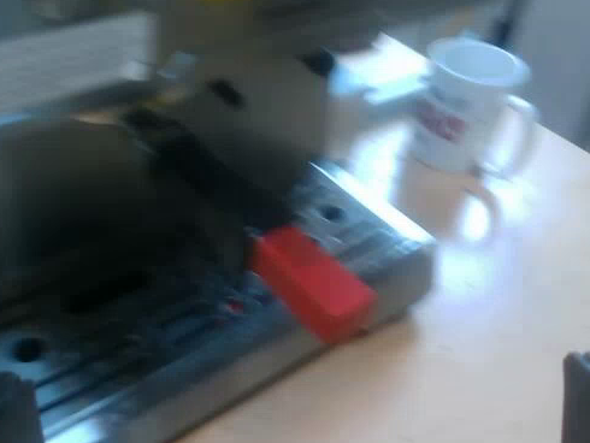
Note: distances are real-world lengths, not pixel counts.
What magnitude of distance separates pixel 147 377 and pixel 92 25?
0.202 meters

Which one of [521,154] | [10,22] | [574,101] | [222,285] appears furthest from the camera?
[574,101]

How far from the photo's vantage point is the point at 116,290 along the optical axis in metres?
0.429

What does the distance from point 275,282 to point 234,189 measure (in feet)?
0.143

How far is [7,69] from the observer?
0.234 metres

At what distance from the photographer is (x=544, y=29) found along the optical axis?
4.527ft

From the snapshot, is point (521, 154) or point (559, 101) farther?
point (559, 101)

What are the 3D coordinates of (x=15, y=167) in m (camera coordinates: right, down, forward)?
(-0.147, -0.028, 0.383)

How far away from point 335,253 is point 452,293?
11.9cm

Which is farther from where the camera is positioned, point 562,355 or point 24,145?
point 562,355

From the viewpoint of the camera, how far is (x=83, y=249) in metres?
0.448

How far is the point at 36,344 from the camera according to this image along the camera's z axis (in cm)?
39.1

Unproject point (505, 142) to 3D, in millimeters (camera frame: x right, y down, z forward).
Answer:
(208, -78, 732)

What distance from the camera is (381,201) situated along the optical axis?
0.535 meters

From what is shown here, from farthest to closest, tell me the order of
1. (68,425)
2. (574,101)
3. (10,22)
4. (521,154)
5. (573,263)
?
(574,101) → (521,154) → (573,263) → (68,425) → (10,22)

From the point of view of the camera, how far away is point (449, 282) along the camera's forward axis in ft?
1.829

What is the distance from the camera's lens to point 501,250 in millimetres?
597

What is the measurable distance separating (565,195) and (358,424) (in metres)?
0.342

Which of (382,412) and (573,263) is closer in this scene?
(382,412)

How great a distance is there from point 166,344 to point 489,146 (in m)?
0.408

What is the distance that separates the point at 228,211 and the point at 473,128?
0.429 metres

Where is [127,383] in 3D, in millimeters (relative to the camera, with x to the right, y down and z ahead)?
(-88, 85, 379)

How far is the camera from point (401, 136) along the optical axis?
717 millimetres
